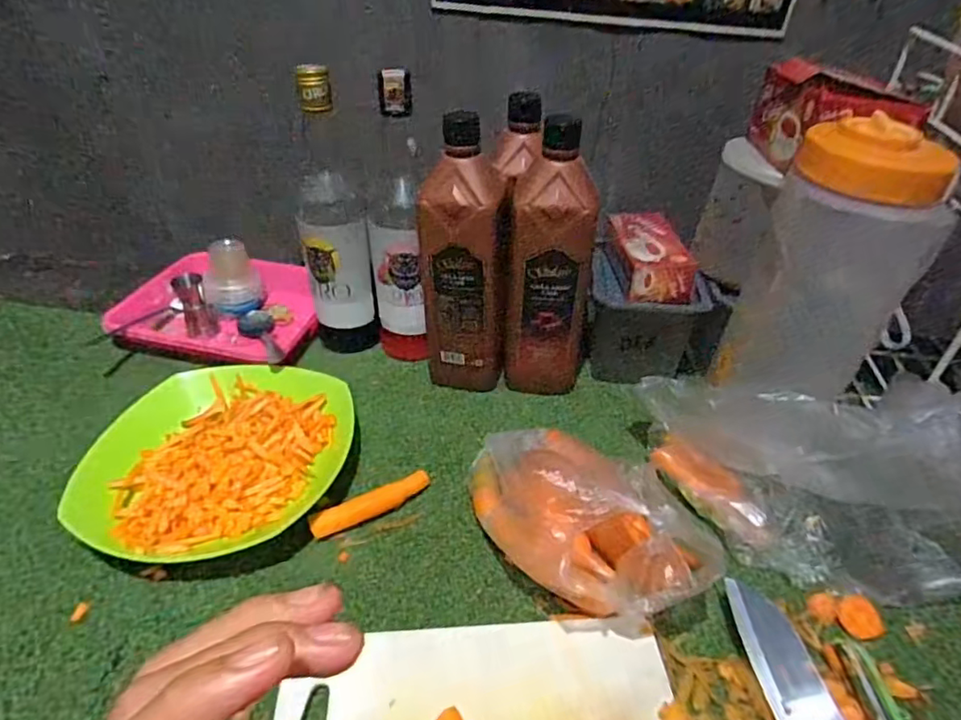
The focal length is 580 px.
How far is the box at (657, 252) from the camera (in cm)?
58.3
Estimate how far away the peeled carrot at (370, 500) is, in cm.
47.5
